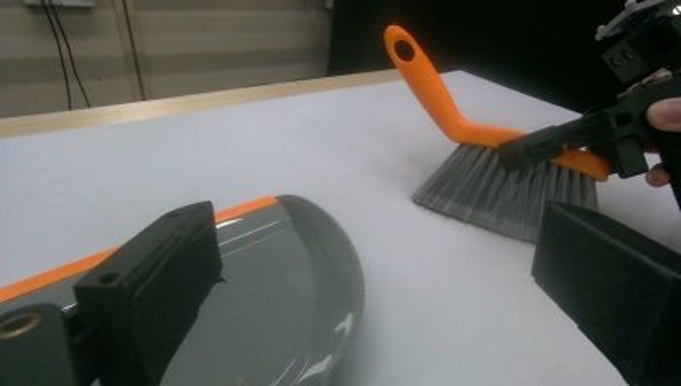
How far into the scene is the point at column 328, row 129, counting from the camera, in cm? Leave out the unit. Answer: 39.1
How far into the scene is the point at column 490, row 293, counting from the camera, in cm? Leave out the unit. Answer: 22.2
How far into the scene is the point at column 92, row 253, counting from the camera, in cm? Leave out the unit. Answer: 20.9
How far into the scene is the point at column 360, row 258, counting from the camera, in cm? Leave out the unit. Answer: 23.6
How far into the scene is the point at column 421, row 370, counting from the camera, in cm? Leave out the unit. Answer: 17.5
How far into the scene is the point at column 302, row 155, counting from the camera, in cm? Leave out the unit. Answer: 33.7
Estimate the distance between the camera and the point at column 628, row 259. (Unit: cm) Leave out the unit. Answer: 6.7
